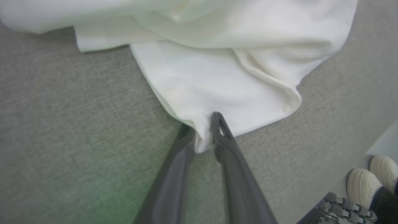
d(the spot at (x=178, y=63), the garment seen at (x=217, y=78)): 2.7 cm
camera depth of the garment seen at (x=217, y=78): 9.9 cm
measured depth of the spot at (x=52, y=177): 7.2 cm
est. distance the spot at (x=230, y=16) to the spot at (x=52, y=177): 12.5 cm
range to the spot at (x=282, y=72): 10.2 cm
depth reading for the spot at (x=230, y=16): 8.3 cm
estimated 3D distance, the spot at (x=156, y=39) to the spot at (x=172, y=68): 1.9 cm
